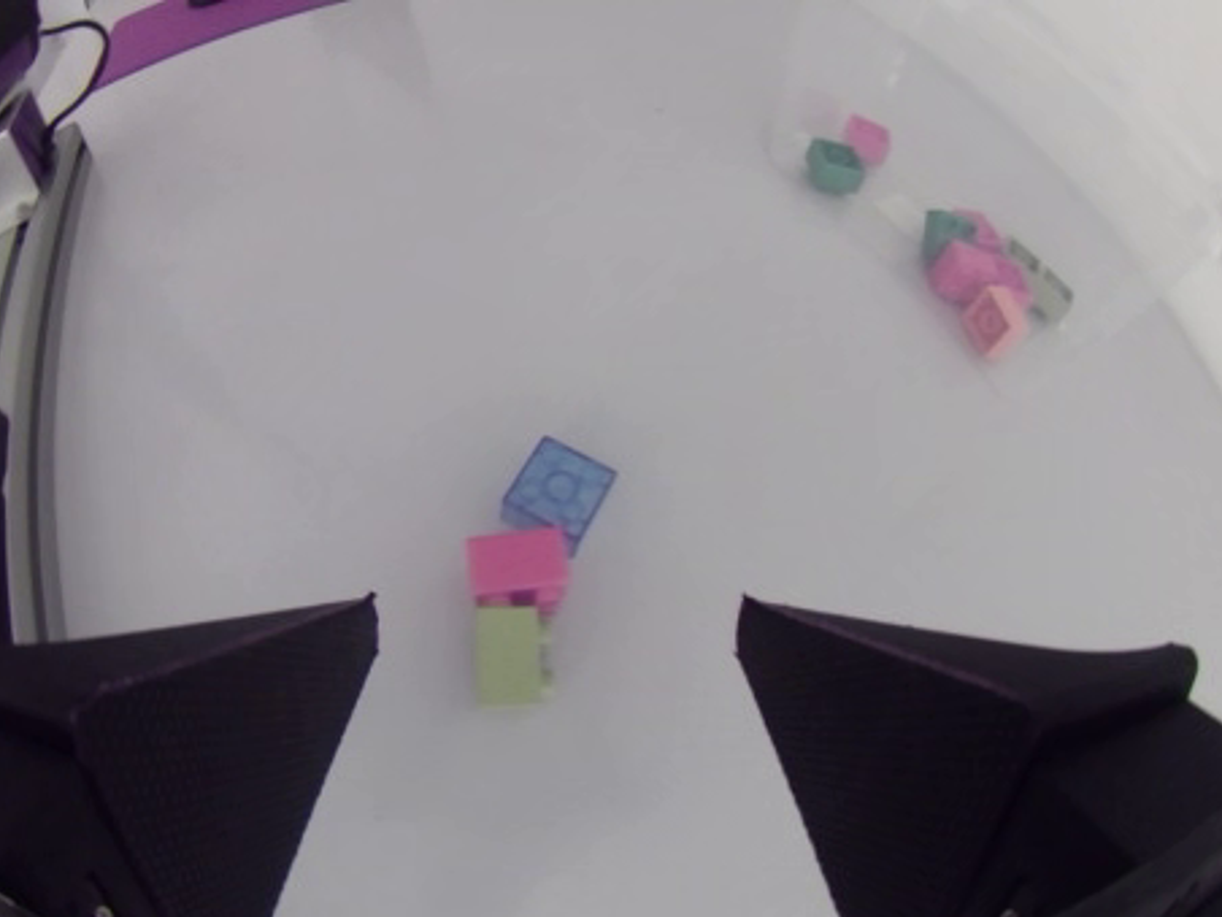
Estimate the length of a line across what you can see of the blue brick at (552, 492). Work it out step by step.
Physical span ≈ 3.2 cm
Edges: (518, 474), (597, 516)
Apparent span = √((597 − 518)² + (516 − 474)²) = 89 px
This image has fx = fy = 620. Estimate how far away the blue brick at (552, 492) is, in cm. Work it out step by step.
Distance from the camera = focal length × physical span ÷ apparent span = 620 × 3.2 ÷ 89 = 22.3 cm
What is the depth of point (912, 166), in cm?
39.0
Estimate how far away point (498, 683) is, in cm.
17.7
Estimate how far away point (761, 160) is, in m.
0.361
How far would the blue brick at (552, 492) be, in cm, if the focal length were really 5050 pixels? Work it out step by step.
Distance from the camera = focal length × physical span ÷ apparent span = 5050 × 3.2 ÷ 89 = 181.6 cm
